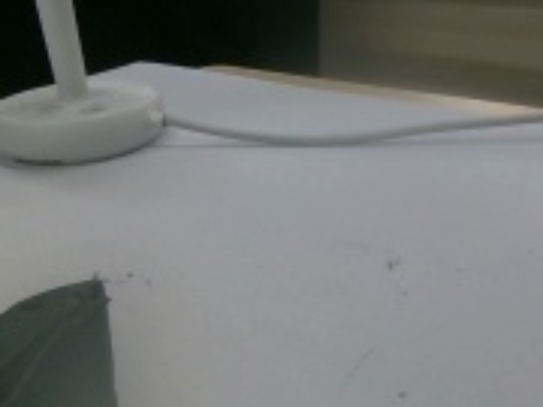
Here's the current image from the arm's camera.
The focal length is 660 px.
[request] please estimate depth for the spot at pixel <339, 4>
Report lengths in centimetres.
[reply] 175.3
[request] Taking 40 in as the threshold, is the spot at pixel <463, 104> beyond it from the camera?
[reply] no
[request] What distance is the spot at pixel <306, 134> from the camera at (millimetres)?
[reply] 455
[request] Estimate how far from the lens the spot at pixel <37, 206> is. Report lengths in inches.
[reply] 15.1
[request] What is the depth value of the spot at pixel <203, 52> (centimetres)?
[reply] 133.1
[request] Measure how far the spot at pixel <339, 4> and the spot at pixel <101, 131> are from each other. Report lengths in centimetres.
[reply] 142.5
